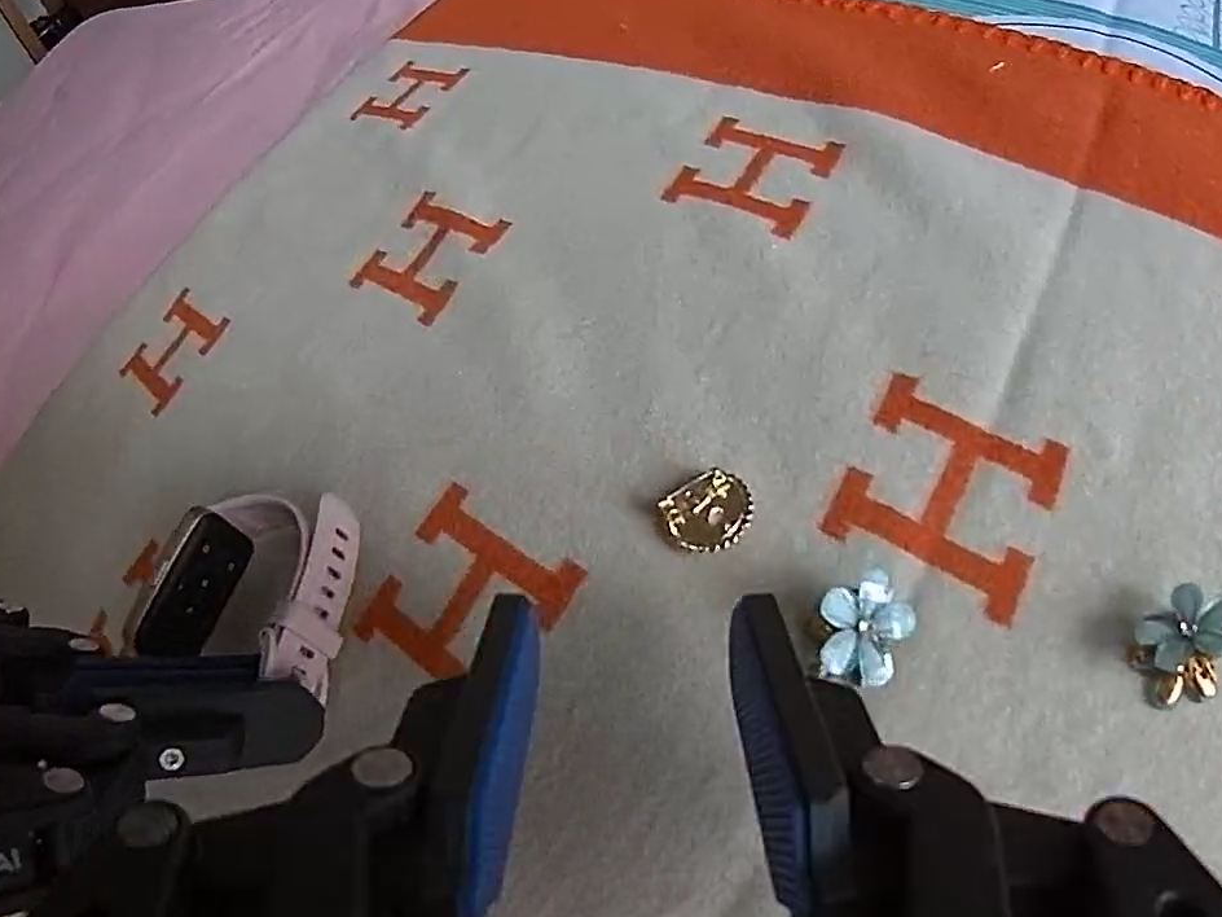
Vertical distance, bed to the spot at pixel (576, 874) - 0.0 centimetres.
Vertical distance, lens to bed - 15.0 centimetres.
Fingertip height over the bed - 2.7 centimetres.
